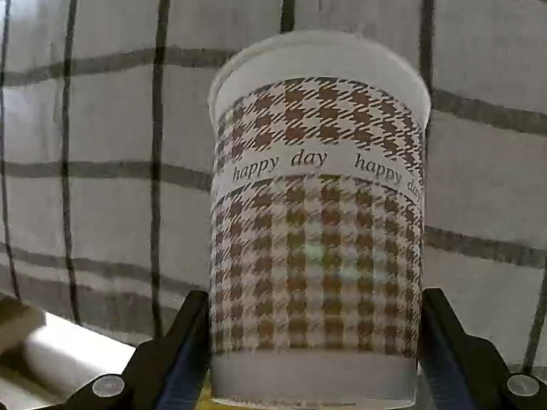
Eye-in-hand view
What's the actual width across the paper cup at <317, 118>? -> 5.1 cm
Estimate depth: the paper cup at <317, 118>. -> 9.9 cm
